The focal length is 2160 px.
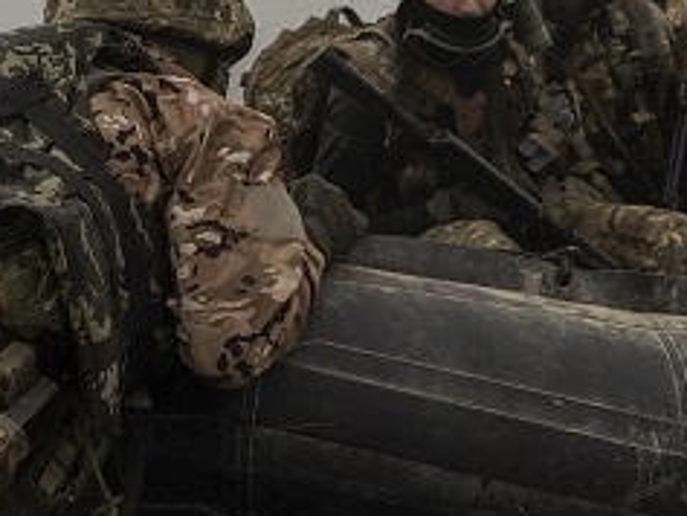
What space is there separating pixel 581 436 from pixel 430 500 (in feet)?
1.13

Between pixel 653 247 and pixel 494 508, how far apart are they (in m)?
1.58

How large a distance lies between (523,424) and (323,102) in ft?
5.26

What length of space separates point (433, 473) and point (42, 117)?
1.08m

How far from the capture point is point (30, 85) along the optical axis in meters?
4.17

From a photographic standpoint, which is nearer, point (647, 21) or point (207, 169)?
point (207, 169)

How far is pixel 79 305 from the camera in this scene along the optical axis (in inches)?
155

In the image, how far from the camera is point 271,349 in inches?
169

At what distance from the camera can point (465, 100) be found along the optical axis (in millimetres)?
6002

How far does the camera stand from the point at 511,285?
4.78 meters

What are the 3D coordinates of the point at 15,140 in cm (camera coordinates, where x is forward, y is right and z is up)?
(408, -60, 22)

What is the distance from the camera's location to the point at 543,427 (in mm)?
4492

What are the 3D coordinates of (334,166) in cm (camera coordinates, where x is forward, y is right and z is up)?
(575, -2, 24)

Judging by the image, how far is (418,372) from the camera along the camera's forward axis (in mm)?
4463

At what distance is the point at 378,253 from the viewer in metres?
4.74

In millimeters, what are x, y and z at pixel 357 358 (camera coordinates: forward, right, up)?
(4443, 31, -204)

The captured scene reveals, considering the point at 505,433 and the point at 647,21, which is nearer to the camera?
the point at 505,433

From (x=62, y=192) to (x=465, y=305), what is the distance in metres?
1.02

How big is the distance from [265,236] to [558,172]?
2079mm

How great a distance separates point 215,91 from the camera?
15.1 feet

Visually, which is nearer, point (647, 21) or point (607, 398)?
point (607, 398)
